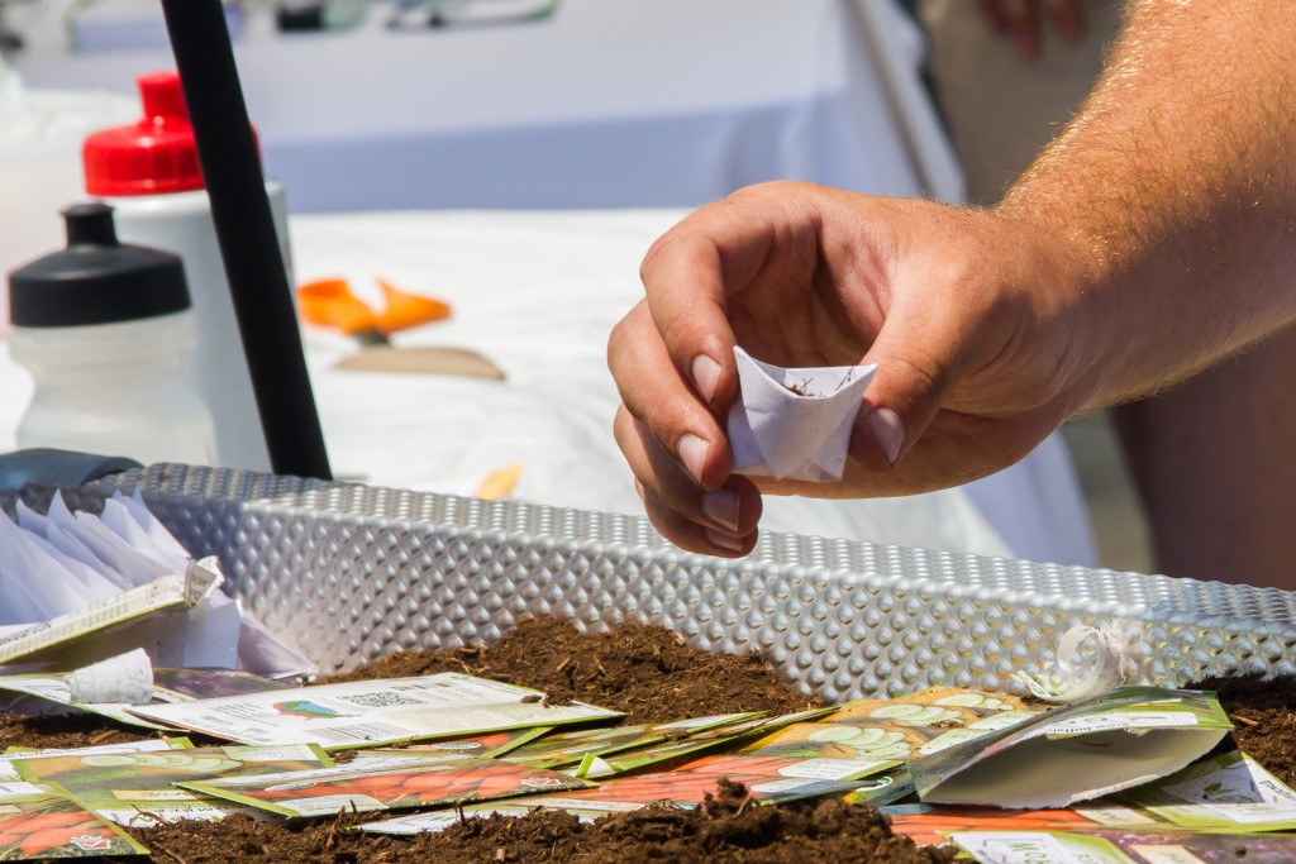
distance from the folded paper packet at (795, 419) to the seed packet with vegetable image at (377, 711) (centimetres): 18.3
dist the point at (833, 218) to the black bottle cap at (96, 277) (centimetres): 27.9
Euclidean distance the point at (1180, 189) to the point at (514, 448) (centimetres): 35.9
